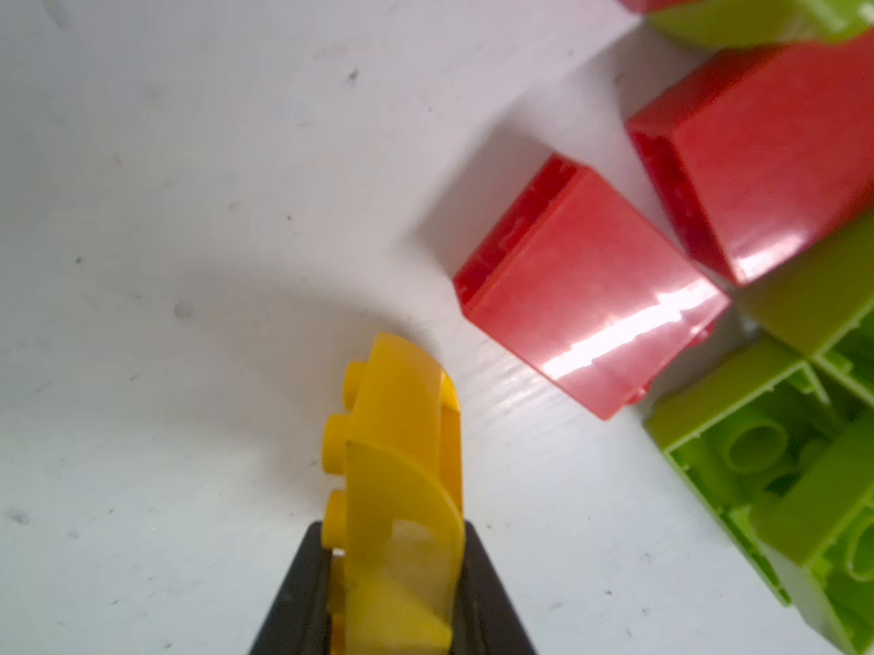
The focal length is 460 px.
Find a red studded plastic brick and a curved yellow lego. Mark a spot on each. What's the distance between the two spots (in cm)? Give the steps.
Red studded plastic brick: at (576, 284), depth ≈ 8.1 cm
Curved yellow lego: at (395, 528), depth ≈ 7.2 cm
Gap across the image ≈ 4.8 cm
Depth gap = 8.1 − 7.2 = 0.9 cm
Total distance = √(gap across the image² + depth gap²) = √(4.8² + 0.9²) = 4.9 cm
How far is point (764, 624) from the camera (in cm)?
13.9
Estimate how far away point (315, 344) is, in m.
0.102
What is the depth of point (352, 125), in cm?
8.5
